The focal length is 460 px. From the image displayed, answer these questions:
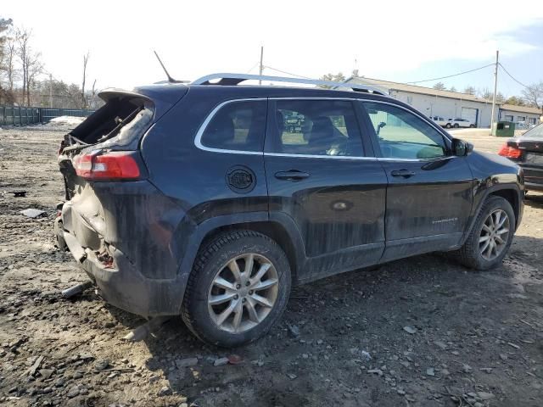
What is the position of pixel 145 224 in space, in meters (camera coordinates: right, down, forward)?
(-0.78, 0.13, 2.82)

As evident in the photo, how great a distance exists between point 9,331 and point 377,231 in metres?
2.98

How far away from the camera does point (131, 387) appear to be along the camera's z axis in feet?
9.25

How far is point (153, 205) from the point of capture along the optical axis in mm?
2820

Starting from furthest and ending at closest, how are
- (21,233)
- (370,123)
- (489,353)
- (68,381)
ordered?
(21,233), (370,123), (489,353), (68,381)

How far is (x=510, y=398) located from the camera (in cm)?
286

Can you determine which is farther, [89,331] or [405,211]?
[405,211]

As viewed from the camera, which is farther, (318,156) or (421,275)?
(421,275)

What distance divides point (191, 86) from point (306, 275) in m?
1.66

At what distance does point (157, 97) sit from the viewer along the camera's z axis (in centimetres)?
305

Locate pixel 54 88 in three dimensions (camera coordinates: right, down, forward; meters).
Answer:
(-36.80, -19.52, 77.69)

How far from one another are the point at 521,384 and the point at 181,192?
2.54m

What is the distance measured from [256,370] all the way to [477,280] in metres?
2.88

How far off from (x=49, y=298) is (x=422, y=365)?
3.05 m

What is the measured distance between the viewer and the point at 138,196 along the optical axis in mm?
2803

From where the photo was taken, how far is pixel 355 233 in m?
3.76

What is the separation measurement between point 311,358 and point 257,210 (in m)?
1.11

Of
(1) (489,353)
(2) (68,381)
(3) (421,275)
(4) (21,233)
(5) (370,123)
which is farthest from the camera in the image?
(4) (21,233)

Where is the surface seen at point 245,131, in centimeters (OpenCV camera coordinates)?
(-19, -52, 329)

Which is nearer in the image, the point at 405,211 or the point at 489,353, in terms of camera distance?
the point at 489,353

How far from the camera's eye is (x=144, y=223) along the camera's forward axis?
2.82m

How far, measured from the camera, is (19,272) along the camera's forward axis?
445 cm

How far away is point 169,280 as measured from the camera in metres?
2.91
